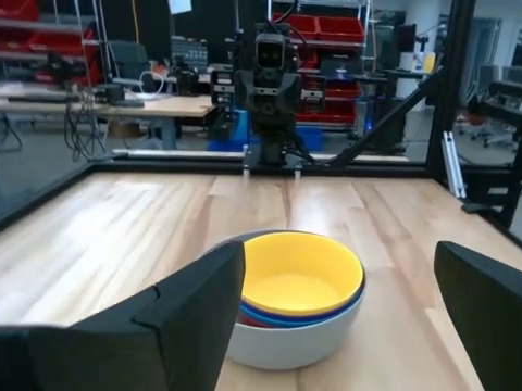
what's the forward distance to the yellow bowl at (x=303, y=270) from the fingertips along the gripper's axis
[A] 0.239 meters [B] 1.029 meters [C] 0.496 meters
[A]
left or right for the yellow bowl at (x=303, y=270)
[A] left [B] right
[A]
